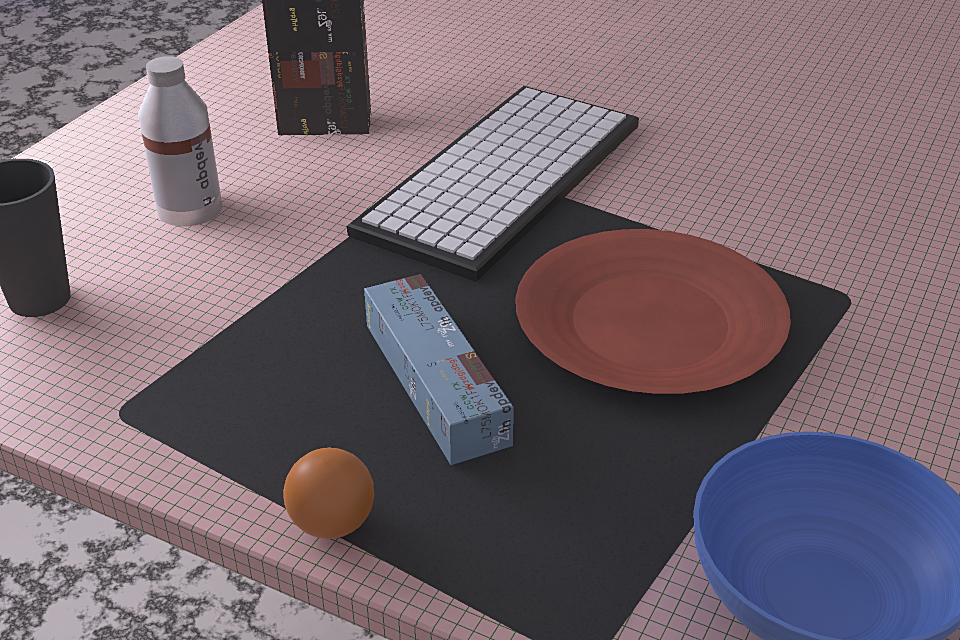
Operator: which is deeper pixel 633,5 or pixel 436,421
Format: JSON
Robot: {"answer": "pixel 633,5"}
Operator: Determine the distance from the plate at 653,311 to the ball at 328,493. (in cm) Format: JSON
Robot: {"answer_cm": 33.3}
Operator: From the camera's point of view, which is nearer: the box at 439,369 or the bottle at 178,146? Format: JSON
Robot: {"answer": "box"}
Operator: In this picture, how far from the camera is the ball at 328,493? (in cm) Format: JSON
Robot: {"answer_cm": 74.5}
Operator: distance from camera to pixel 507,83? (in cm) Format: JSON
Robot: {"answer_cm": 128.0}
